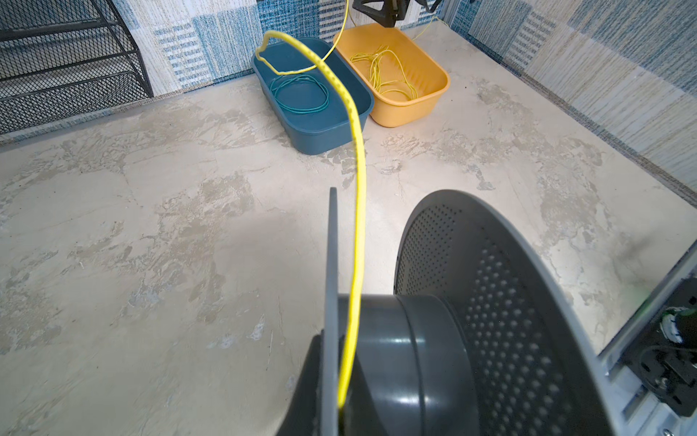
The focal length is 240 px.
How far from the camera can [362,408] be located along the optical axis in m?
0.06

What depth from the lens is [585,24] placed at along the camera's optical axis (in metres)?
0.51

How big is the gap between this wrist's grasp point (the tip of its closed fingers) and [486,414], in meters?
0.07

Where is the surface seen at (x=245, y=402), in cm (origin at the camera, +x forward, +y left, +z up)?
(27.2, 9.9, -19.9)

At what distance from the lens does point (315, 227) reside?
377mm

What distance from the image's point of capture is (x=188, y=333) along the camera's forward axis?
0.30 m

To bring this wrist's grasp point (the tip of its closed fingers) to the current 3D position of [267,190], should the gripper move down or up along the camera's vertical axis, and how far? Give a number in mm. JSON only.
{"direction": "up", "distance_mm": 83}

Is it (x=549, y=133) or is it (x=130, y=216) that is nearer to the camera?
(x=130, y=216)

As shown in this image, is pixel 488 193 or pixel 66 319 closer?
pixel 66 319

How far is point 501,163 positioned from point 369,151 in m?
0.25

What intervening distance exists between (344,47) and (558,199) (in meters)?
0.51

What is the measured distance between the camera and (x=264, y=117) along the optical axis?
0.48m

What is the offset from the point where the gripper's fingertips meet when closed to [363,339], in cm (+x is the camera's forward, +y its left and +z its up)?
(1.6, -1.4, -0.3)

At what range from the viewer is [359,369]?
0.244 feet

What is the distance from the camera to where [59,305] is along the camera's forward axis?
308 mm

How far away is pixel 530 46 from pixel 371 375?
2.674ft

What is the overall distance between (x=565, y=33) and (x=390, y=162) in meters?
0.51

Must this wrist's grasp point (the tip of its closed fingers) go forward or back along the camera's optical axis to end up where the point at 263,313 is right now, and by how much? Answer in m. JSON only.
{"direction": "forward", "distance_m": 0.222}

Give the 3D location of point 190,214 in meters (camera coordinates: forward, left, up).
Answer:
(0.376, 0.221, -0.006)

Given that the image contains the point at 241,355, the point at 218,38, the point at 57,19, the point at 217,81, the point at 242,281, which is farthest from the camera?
the point at 217,81

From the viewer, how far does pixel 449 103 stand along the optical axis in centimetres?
53.8

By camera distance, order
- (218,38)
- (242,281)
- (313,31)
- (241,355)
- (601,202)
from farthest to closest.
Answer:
(313,31) > (218,38) > (601,202) > (242,281) > (241,355)

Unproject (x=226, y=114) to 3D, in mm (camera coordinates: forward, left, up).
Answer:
(482, 213, 178)

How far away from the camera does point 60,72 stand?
0.40 m

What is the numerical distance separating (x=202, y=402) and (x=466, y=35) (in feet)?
3.23

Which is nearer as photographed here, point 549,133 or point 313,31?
point 549,133

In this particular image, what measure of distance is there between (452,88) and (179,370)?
686mm
